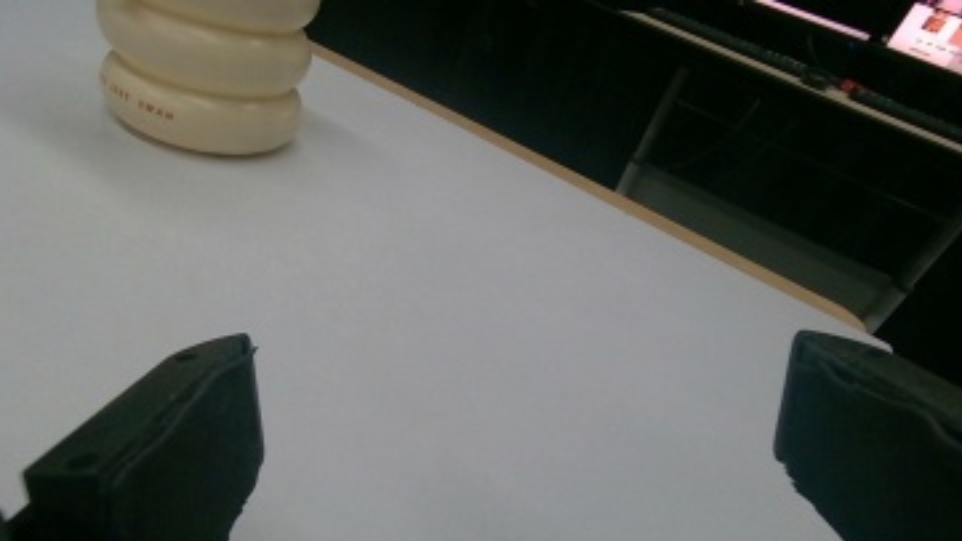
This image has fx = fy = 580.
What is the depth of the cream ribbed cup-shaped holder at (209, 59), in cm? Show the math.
True span ≈ 9.8 cm
Edges: (102, 77), (302, 77)
Span in pixels = 302 - 102 = 200 px
Depth = focal length * true span / span in pixels = 580 * 9.8 / 200 = 28.4 cm
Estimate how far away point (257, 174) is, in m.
0.311
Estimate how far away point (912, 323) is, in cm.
151.6
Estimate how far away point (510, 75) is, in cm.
170.0
